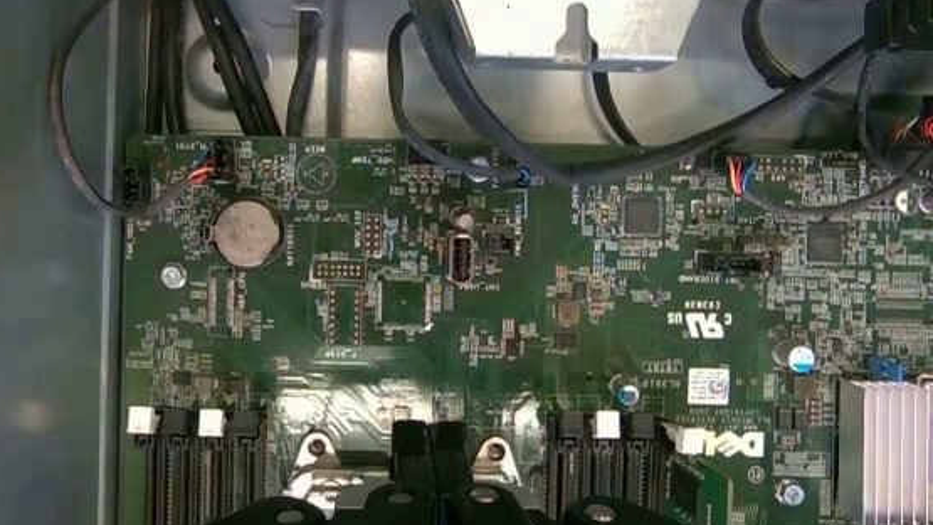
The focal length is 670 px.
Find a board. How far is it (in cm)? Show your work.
Location: (648, 293)
Edges: (122, 344), (918, 374)
Span in the image = √((918 − 122)² + (374 − 344)²) = 797 px
Real span ≈ 25.0 cm
Distance from the camera = focal length × real span ÷ span in the image = 670 × 25.0 ÷ 797 = 21.0 cm
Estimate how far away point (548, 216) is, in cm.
20.9
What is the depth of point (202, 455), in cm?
20.3
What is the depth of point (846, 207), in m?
0.206
